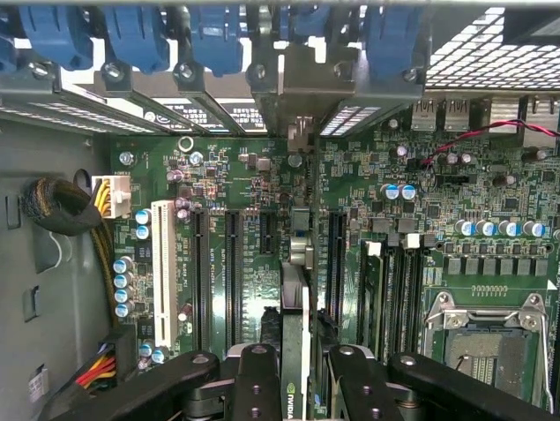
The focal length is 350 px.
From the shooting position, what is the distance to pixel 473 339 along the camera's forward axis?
212 mm

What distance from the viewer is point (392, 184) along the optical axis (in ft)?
0.66

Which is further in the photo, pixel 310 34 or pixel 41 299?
pixel 41 299

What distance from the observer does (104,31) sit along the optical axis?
9.0 centimetres

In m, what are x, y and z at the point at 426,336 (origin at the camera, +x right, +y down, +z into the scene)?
(0.091, 0.078, 0.213)

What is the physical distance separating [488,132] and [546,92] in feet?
0.09

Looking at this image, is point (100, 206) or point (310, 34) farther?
point (100, 206)

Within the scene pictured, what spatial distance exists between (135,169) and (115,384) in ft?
0.41

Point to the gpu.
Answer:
(296, 309)

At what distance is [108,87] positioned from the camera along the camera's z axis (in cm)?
9.6

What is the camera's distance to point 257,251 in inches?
8.29

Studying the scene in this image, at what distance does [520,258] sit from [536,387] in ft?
0.28

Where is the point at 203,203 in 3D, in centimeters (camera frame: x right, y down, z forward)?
(-4.6, -0.4, 20.8)

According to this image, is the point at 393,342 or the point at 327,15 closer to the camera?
the point at 327,15

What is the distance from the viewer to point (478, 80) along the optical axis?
0.15 metres

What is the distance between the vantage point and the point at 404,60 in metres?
0.09

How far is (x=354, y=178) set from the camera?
205 mm

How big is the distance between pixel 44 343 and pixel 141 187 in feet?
0.31

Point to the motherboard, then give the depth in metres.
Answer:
(219, 176), 0.206 metres
